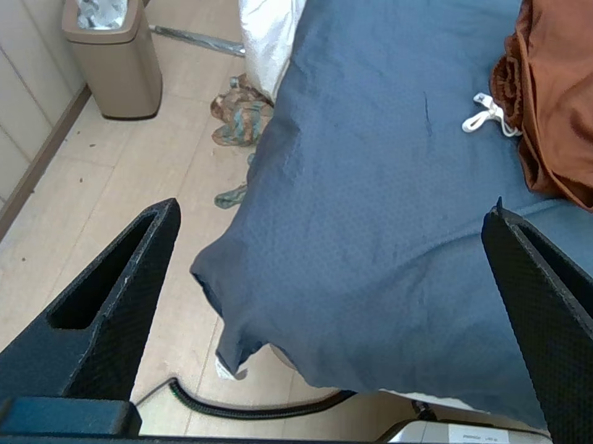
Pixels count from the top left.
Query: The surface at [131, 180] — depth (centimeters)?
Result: 101.4
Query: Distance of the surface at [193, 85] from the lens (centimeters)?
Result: 122.5
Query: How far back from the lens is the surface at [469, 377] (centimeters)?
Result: 39.7
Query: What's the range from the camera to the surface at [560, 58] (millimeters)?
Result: 466
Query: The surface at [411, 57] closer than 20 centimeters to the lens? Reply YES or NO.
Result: NO
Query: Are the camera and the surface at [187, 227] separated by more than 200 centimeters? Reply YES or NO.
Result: NO
